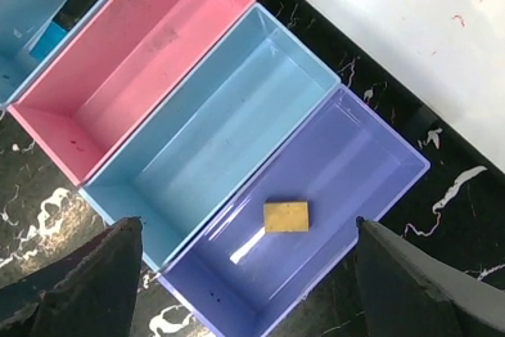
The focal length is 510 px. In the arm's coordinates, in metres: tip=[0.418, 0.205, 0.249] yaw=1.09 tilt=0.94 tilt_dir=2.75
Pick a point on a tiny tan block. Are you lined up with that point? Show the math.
Tiny tan block: at (284, 216)
Where the gripper would land, going straight down: (286, 210)
Gap right in the image ≈ -0.001 m
Gap up in the image ≈ -0.004 m
Image right, in the arm's axes = (cos(yaw), sin(yaw)) = (cos(1.09), sin(1.09)) = (0.462, 0.887)
Image up, in the arm's axes = (-sin(yaw), cos(yaw)) = (-0.887, 0.462)
Move = gap right * image right + gap up * image up = -0.001 * (0.462, 0.887) + (-0.004) * (-0.887, 0.462) = (0.003, -0.003) m
Target = tip + move = (0.418, 0.205) + (0.003, -0.003) = (0.421, 0.202) m
Length of the move = sqrt(0.003^2 + (-0.003)^2) = 0.004 m
Lined up (within 0.02 m)? 0.004 < 0.02, so yes
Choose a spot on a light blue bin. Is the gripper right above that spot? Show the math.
Light blue bin: at (255, 88)
Where the gripper would land, going straight down: (286, 210)
Gap right in the image ≈ -0.024 m
Gap up in the image ≈ 0.093 m
Image right, in the arm's axes = (cos(yaw), sin(yaw)) = (cos(1.09), sin(1.09)) = (0.462, 0.887)
Image up, in the arm's axes = (-sin(yaw), cos(yaw)) = (-0.887, 0.462)
Move = gap right * image right + gap up * image up = -0.024 * (0.462, 0.887) + 0.093 * (-0.887, 0.462) = (-0.094, 0.022) m
Target = tip + move = (0.418, 0.205) + (-0.094, 0.022) = (0.324, 0.227) m
Length of the move = sqrt((-0.094)^2 + 0.022^2) = 0.097 m
Lined up (within 0.02 m)? 0.097 >= 0.02, so no
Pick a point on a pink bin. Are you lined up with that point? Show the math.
Pink bin: at (152, 31)
Where the gripper would land, going straight down: (286, 210)
Gap right in the image ≈ -0.104 m
Gap up in the image ≈ 0.140 m
Image right, in the arm's axes = (cos(yaw), sin(yaw)) = (cos(1.09), sin(1.09)) = (0.462, 0.887)
Image up, in the arm's axes = (-sin(yaw), cos(yaw)) = (-0.887, 0.462)
Move = gap right * image right + gap up * image up = -0.104 * (0.462, 0.887) + 0.140 * (-0.887, 0.462) = (-0.172, -0.028) m
Target = tip + move = (0.418, 0.205) + (-0.172, -0.028) = (0.246, 0.177) m
Length of the move = sqrt((-0.172)^2 + (-0.028)^2) = 0.174 m
Lined up (within 0.02 m)? 0.174 >= 0.02, so no
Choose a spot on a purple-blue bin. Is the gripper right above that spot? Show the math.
Purple-blue bin: at (238, 275)
Where the gripper would land, going straight down: (286, 210)
Gap right in the image ≈ -0.038 m
Gap up in the image ≈ -0.050 m
Image right, in the arm's axes = (cos(yaw), sin(yaw)) = (cos(1.09), sin(1.09)) = (0.462, 0.887)
Image up, in the arm's axes = (-sin(yaw), cos(yaw)) = (-0.887, 0.462)
Move = gap right * image right + gap up * image up = -0.038 * (0.462, 0.887) + (-0.050) * (-0.887, 0.462) = (0.027, -0.057) m
Target = tip + move = (0.418, 0.205) + (0.027, -0.057) = (0.445, 0.148) m
Length of the move = sqrt(0.027^2 + (-0.057)^2) = 0.063 m
Lined up (within 0.02 m)? 0.063 >= 0.02, so no
